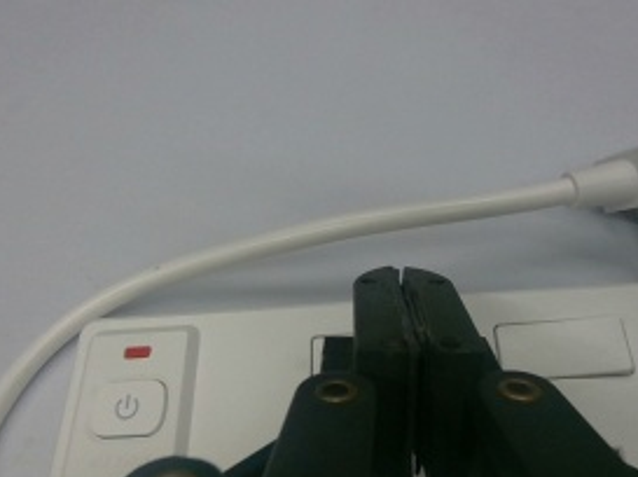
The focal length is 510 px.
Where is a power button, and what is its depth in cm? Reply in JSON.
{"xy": [129, 403], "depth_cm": 12.1}
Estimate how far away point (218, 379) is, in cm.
12.4
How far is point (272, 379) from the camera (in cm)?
12.2
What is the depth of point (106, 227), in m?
0.179
